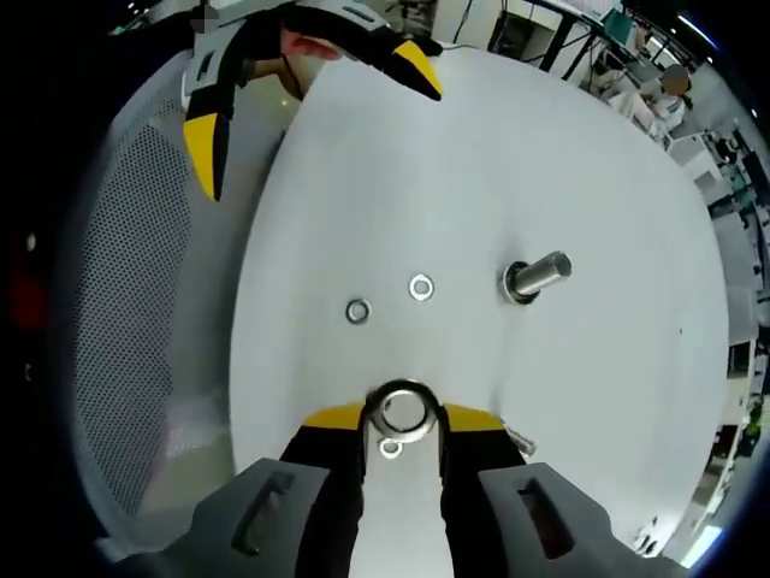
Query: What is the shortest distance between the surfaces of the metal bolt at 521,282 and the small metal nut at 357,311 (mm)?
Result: roughly 99 mm
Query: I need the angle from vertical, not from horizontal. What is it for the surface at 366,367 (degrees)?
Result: roughly 90°
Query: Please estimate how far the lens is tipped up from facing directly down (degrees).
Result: roughly 12°
